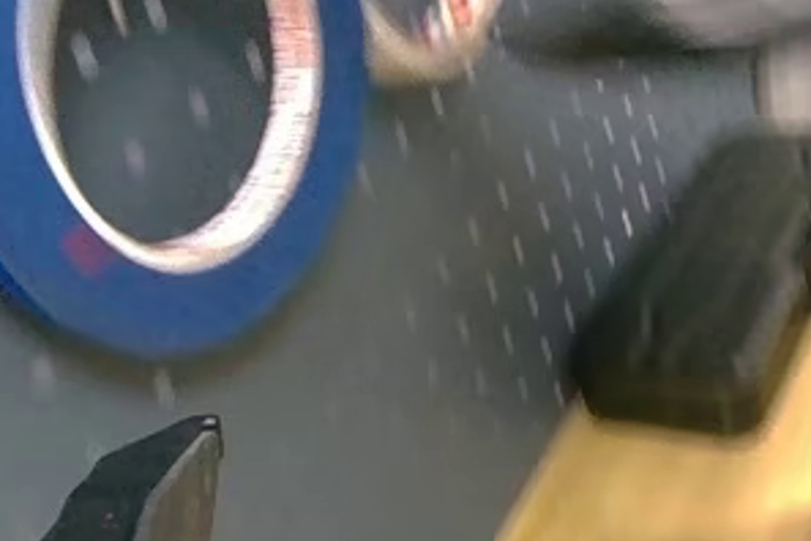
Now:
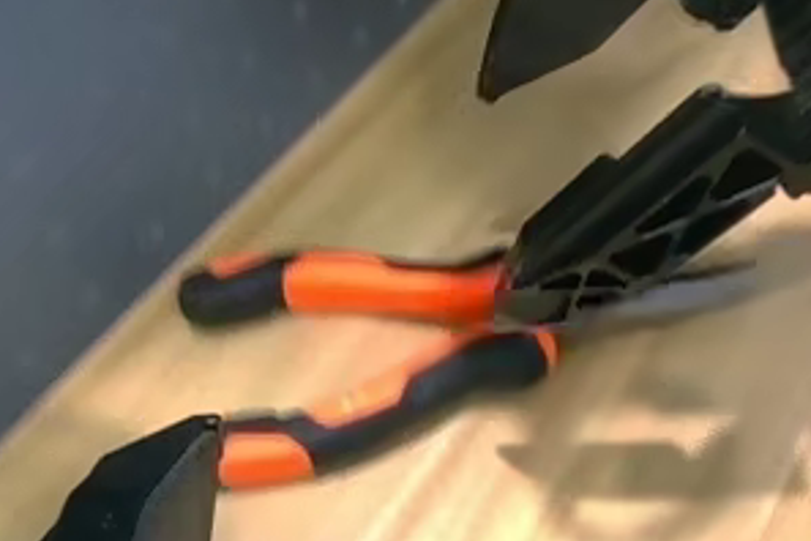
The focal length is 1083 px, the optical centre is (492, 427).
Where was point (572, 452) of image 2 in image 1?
out of view
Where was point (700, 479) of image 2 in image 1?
out of view
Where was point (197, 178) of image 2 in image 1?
out of view
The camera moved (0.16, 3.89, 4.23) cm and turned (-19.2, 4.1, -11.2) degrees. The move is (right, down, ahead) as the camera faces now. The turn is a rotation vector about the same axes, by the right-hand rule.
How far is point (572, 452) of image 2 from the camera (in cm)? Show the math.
Same point in image 1: out of view, so can't triangulate
Estimated depth: about 30.6 cm
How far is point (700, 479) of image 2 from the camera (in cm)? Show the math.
Same point in image 1: out of view, so can't triangulate
Estimated depth: about 30.1 cm
